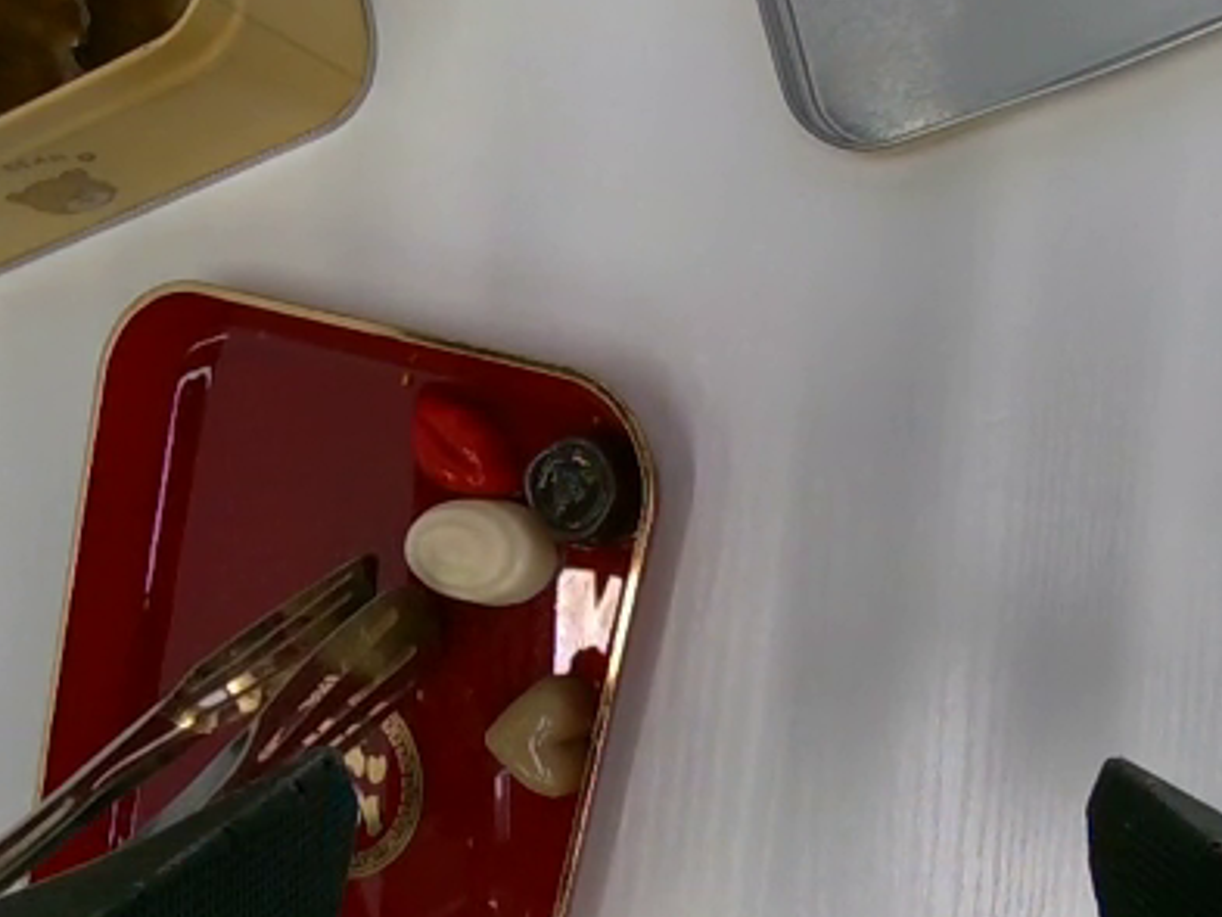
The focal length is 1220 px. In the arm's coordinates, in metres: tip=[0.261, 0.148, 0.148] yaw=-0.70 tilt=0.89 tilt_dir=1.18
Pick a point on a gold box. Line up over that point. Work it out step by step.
Gold box: at (259, 66)
Where the gripper would land: (939, 699)
Gap right in the image ≈ -0.151 m
Gap up in the image ≈ 0.145 m
Image right, in the arm's axes = (cos(yaw), sin(yaw)) = (cos(-0.70), sin(-0.70)) = (0.765, -0.644)
Image up, in the arm's axes = (-sin(yaw), cos(yaw)) = (0.644, 0.765)
Move = gap right * image right + gap up * image up = -0.151 * (0.765, -0.644) + 0.145 * (0.644, 0.765) = (-0.022, 0.208) m
New position = tip + move = (0.261, 0.148) + (-0.022, 0.208) = (0.239, 0.356) m
Distance to move = sqrt((-0.022)^2 + 0.208^2) = 0.209 m
Lined up before the move (within 0.02 m)? 0.209 >= 0.02, so no
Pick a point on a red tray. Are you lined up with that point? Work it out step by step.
Red tray: at (253, 461)
Where the gripper would land: (939, 699)
Gap right in the image ≈ -0.188 m
Gap up in the image ≈ 0.059 m
Image right, in the arm's axes = (cos(yaw), sin(yaw)) = (cos(-0.70), sin(-0.70)) = (0.765, -0.644)
Image up, in the arm's axes = (-sin(yaw), cos(yaw)) = (0.644, 0.765)
Move = gap right * image right + gap up * image up = -0.188 * (0.765, -0.644) + 0.059 * (0.644, 0.765) = (-0.106, 0.166) m
New position = tip + move = (0.261, 0.148) + (-0.106, 0.166) = (0.155, 0.314) m
Distance to move = sqrt((-0.106)^2 + 0.166^2) = 0.197 m
Lined up (within 0.02 m)? 0.197 >= 0.02, so no
